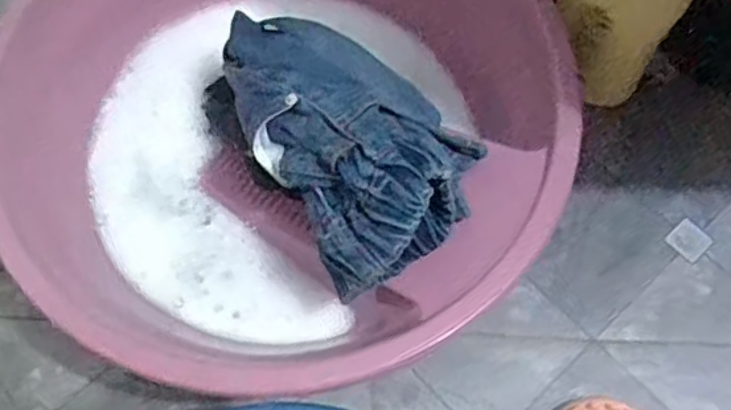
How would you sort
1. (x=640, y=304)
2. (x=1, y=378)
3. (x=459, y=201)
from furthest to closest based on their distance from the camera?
(x=640, y=304) > (x=1, y=378) > (x=459, y=201)

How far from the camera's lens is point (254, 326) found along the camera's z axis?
0.663 m

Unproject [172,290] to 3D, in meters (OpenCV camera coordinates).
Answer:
(-0.172, 0.076, 0.664)

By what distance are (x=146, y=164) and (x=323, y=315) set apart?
22.9 cm

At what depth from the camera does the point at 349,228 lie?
0.548 m

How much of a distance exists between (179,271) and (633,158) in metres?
0.463

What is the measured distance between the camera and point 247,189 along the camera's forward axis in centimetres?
71.3

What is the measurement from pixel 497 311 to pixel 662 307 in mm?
161

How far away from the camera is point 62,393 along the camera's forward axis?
26.64 inches

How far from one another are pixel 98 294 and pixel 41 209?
0.283 ft

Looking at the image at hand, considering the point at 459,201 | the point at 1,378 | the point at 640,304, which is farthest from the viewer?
the point at 640,304

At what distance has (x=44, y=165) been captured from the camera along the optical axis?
0.646m

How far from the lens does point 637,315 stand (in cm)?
73.7

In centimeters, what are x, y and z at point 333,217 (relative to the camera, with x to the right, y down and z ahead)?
(-2.3, 0.9, 55.2)

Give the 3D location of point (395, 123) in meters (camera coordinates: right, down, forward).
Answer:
(0.023, -0.061, 0.571)

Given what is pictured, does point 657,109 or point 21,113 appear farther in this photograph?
point 657,109

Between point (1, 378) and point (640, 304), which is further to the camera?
point (640, 304)

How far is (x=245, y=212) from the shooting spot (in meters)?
0.703

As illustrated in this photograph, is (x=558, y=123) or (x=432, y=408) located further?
(x=432, y=408)

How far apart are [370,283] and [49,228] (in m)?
0.266

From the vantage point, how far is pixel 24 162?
0.612m

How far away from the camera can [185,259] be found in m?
0.679

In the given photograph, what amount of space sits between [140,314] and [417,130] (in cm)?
26.2
